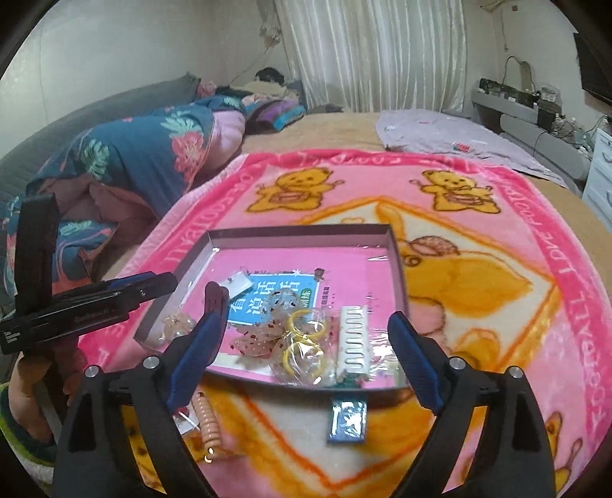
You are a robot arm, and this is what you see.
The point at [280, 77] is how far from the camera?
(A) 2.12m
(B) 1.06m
A
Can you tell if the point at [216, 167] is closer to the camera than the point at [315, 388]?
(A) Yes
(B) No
B
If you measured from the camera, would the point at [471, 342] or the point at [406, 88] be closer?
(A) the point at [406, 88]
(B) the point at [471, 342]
B
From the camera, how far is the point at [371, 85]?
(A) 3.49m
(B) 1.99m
B
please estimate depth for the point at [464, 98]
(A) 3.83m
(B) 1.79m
B
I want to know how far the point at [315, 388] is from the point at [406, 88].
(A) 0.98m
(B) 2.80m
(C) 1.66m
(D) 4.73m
B
